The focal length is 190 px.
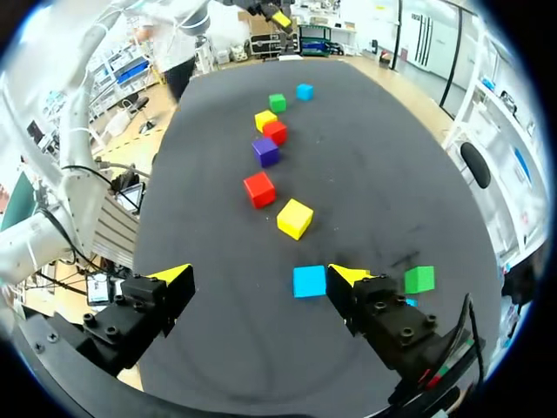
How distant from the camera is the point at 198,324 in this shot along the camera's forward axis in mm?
171

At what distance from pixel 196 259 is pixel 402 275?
26.6cm

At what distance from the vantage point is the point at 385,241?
201 millimetres

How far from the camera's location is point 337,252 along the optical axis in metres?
0.203

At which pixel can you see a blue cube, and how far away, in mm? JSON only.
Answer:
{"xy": [309, 282], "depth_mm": 162}

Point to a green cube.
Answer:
(418,279)

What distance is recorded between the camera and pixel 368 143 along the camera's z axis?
0.973ft

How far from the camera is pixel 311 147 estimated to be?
0.298m

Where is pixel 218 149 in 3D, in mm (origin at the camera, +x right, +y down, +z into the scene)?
(-88, -97, 317)

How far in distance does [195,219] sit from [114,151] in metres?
2.594

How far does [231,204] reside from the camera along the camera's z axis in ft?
0.830

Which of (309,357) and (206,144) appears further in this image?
(206,144)

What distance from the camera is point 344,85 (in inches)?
17.08

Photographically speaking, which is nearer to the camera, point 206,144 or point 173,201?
point 173,201

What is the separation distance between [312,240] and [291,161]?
0.132m

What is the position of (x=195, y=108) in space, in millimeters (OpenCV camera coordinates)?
(-191, -254, 422)

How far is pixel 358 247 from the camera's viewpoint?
0.203m

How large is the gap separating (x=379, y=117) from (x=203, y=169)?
40.4 cm

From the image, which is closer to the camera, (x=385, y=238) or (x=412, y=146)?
(x=385, y=238)
